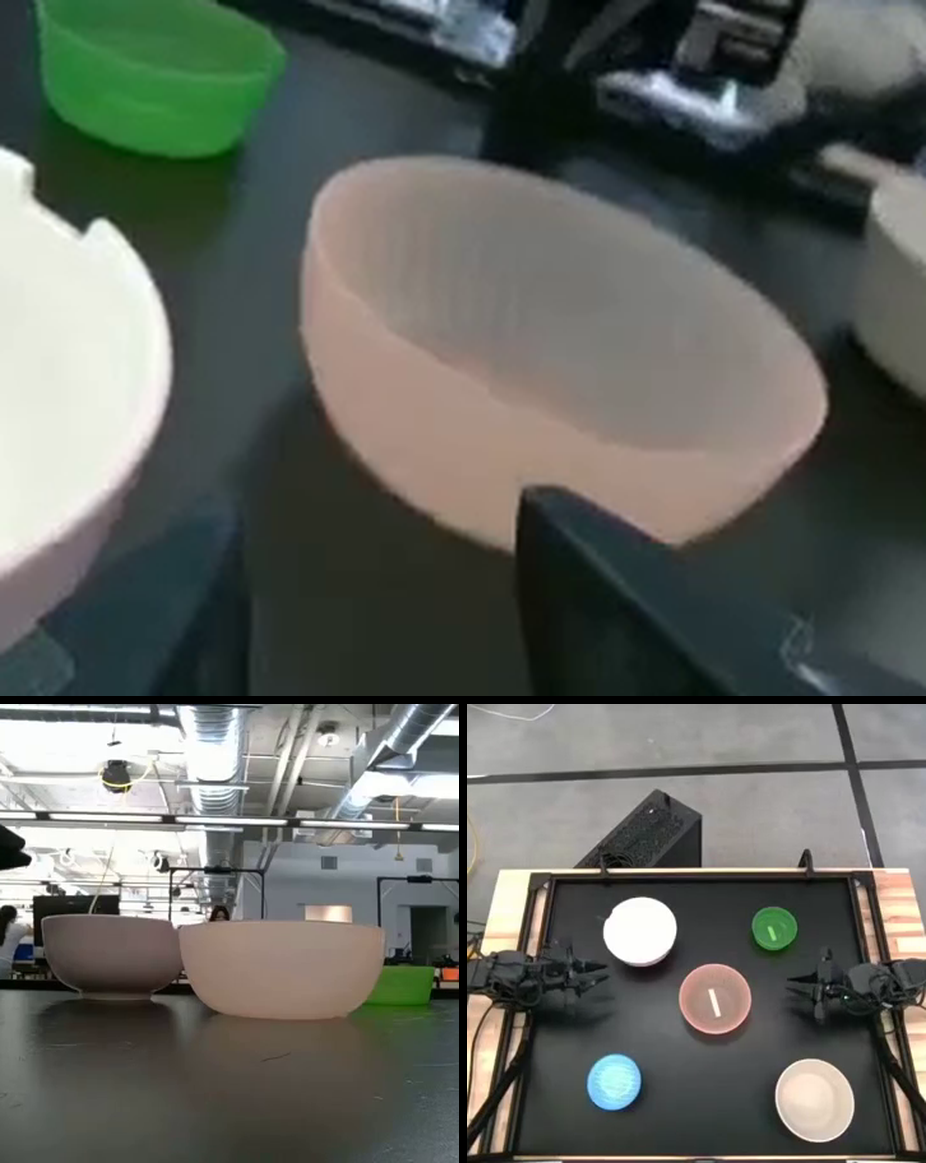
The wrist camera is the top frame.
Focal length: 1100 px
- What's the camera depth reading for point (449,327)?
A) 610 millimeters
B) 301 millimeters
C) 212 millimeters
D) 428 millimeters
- D
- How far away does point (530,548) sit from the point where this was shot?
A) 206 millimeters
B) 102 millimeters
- B
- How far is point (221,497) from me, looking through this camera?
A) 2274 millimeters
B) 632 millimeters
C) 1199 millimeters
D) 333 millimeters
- D
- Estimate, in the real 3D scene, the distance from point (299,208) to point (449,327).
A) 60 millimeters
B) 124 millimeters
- B
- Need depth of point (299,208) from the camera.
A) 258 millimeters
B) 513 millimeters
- B
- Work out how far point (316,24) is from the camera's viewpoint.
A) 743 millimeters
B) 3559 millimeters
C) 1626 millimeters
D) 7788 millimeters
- A
